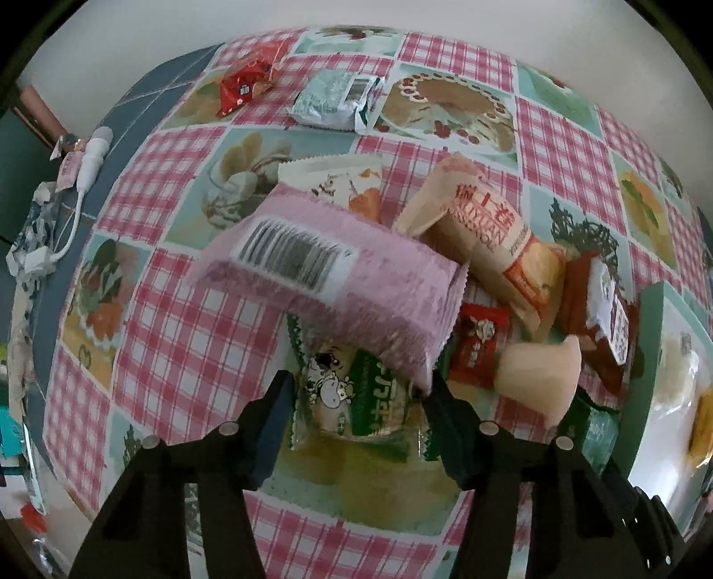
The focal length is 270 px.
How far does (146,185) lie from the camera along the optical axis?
0.577 ft

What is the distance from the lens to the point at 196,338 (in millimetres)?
140

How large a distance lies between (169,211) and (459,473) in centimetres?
23.3

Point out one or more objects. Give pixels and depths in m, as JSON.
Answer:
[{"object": "barcode", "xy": [339, 281], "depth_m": 0.086}, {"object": "small red packet", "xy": [479, 343], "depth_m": 0.119}, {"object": "pale green packet", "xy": [334, 98], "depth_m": 0.151}]

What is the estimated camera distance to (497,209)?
0.105m

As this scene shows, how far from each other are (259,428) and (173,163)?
0.772ft

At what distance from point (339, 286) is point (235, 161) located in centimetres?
15.9

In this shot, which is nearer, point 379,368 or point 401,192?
point 379,368

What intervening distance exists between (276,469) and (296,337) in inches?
2.94

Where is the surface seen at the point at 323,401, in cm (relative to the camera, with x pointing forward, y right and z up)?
(10.7, -1.3, -3.9)

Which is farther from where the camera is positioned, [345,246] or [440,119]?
[440,119]

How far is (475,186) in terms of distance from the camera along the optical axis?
0.354 ft

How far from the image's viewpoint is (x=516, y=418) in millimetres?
121

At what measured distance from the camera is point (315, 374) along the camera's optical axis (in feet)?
0.358

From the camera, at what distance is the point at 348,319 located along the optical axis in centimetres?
8.9

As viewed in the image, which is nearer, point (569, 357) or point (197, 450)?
point (197, 450)

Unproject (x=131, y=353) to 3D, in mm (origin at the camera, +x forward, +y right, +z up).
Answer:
(140, -155, -33)

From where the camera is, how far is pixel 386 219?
152mm
